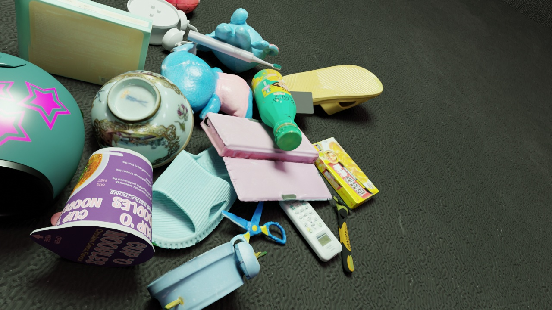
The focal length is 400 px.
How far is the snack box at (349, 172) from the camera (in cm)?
80.1
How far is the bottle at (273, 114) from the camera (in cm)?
72.6
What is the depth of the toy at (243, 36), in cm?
82.6
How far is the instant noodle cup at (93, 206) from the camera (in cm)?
50.3
